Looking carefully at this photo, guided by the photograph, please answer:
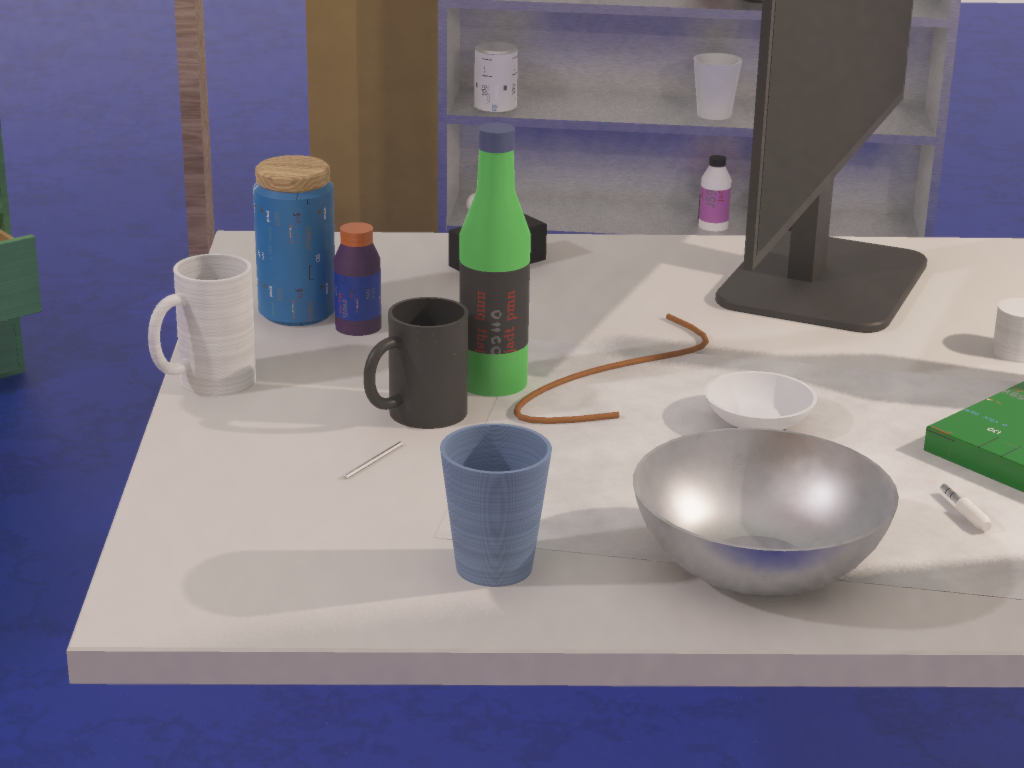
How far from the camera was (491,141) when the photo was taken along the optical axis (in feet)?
5.11

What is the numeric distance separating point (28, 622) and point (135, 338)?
0.97m

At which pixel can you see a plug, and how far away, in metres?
(968, 509), 1.443 metres

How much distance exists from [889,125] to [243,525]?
6.918 ft

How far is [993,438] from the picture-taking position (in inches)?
60.09

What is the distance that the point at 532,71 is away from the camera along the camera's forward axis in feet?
11.23

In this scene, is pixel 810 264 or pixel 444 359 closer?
pixel 444 359

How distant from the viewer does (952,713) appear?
94.53 inches

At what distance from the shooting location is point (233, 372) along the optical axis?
1624mm

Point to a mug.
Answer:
(210, 325)

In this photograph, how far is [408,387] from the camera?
1.57 metres

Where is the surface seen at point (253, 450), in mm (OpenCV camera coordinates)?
(-209, 54, 1537)

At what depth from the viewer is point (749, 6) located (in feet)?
10.45

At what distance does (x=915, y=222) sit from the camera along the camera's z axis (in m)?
3.42

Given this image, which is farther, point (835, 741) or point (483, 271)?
point (835, 741)

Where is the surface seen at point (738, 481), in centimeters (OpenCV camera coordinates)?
(17.1, 7.4, 143.5)

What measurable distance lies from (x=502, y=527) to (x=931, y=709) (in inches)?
49.32

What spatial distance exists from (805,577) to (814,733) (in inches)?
44.26
